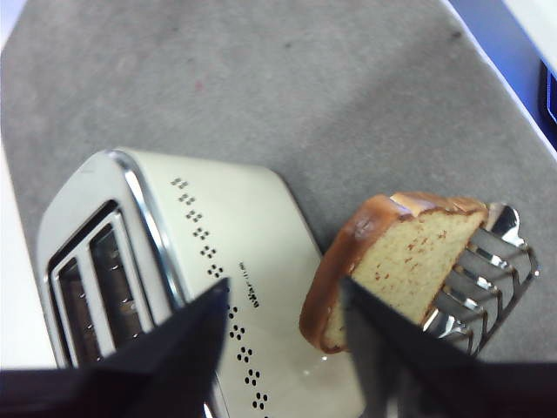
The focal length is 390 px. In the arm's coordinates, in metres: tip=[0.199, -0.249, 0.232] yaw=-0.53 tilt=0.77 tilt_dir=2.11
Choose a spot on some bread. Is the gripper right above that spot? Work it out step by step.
Bread: at (396, 262)
Where the gripper would land: (483, 244)
Error right in the image ≈ -0.021 m
Error up in the image ≈ -0.003 m
Image right, in the arm's axes = (cos(yaw), sin(yaw)) = (cos(-0.53), sin(-0.53)) = (0.863, -0.506)
Image up, in the arm's axes = (-sin(yaw), cos(yaw)) = (0.506, 0.863)
Move = error right · image right + error up · image up = -0.021 · (0.863, -0.506) + (-0.003) · (0.506, 0.863) = (-0.020, 0.008) m
Target = tip + move = (0.199, -0.249) + (-0.020, 0.008) = (0.179, -0.241) m
Length of the move = √((-0.020)² + 0.008²) = 0.022 m
Lined up (within 0.02 m)? 0.022 ≥ 0.02, so no
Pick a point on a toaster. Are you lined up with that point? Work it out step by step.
Toaster: at (236, 262)
Where the gripper would land: (483, 244)
Error right in the image ≈ -0.120 m
Error up in the image ≈ -0.008 m
Image right, in the arm's axes = (cos(yaw), sin(yaw)) = (cos(-0.53), sin(-0.53)) = (0.863, -0.506)
Image up, in the arm's axes = (-sin(yaw), cos(yaw)) = (0.506, 0.863)
Move = error right · image right + error up · image up = -0.120 · (0.863, -0.506) + (-0.008) · (0.506, 0.863) = (-0.108, 0.054) m
Target = tip + move = (0.199, -0.249) + (-0.108, 0.054) = (0.091, -0.195) m
Length of the move = √((-0.108)² + 0.054²) = 0.121 m
Lined up (within 0.02 m)? 0.121 ≥ 0.02, so no
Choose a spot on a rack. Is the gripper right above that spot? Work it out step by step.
Rack: at (492, 279)
Where the gripper would land: (483, 244)
Error right in the image ≈ 0.005 m
Error up in the image ≈ -0.025 m
Image right, in the arm's axes = (cos(yaw), sin(yaw)) = (cos(-0.53), sin(-0.53)) = (0.863, -0.506)
Image up, in the arm's axes = (-sin(yaw), cos(yaw)) = (0.506, 0.863)
Move = error right · image right + error up · image up = 0.005 · (0.863, -0.506) + (-0.025) · (0.506, 0.863) = (-0.008, -0.024) m
Target = tip + move = (0.199, -0.249) + (-0.008, -0.024) = (0.191, -0.273) m
Length of the move = √((-0.008)² + (-0.024)²) = 0.025 m
Lined up (within 0.02 m)? 0.025 ≥ 0.02, so no
